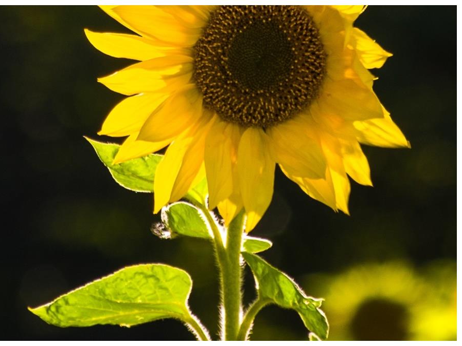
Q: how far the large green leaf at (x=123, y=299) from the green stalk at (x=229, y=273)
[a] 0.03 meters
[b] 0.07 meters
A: b
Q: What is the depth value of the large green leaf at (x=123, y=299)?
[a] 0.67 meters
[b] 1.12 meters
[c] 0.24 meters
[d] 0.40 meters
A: a
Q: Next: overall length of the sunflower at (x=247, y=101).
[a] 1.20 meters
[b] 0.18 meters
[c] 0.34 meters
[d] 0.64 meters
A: b
